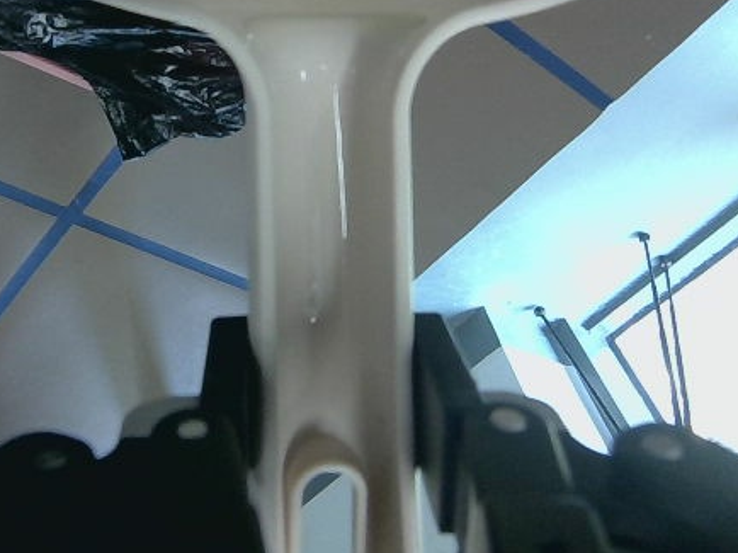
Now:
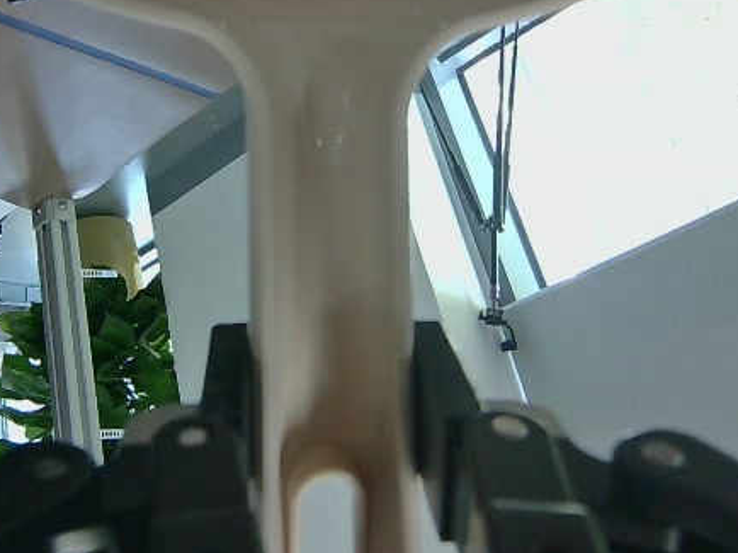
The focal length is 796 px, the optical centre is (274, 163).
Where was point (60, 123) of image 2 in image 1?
[179, 369]
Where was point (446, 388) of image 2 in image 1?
on the gripper
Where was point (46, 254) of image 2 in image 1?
hidden
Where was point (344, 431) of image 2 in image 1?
moved
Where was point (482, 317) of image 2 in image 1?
out of view
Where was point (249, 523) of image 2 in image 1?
on the gripper
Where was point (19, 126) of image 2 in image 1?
[133, 374]
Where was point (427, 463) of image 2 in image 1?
on the gripper
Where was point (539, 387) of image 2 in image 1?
out of view
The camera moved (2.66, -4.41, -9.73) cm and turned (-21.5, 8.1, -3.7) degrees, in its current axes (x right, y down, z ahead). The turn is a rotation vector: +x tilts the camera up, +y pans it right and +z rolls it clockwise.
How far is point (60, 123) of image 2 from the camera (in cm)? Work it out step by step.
Match in image 1: (179, 369)
Lens distortion: small
With the camera's turn undone = (179, 369) rotated by (21.5, -8.1, 3.7) degrees = (61, 56)
Shift in y = 56 - 123 = -67 px
Pixels from centre = 56 - 163 = -107 px
Depth = (focal length * move down - pixels from centre * move ahead) / shift = (796 * (-4.41) - (-107) * (-9.73)) / (-67) = (-3510.36 - 1041.11) / (-67) = -4551.47 / (-67) = 67.9 cm
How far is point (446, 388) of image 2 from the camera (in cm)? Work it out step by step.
Match in image 1: it moves with the camera, so can't triangulate
Estimated depth: about 12.6 cm
